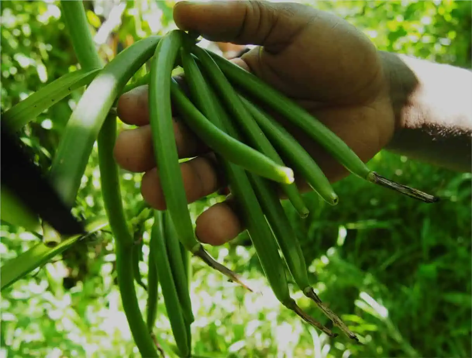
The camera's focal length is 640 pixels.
In real life, the green vanilla bean at [247, 197] is about 0.170 m long.
From the look of it, the green vanilla bean at [247, 197] is 0.351 m from the camera.
Measured across, the green vanilla bean at [247, 197] comes to 0.011 m.
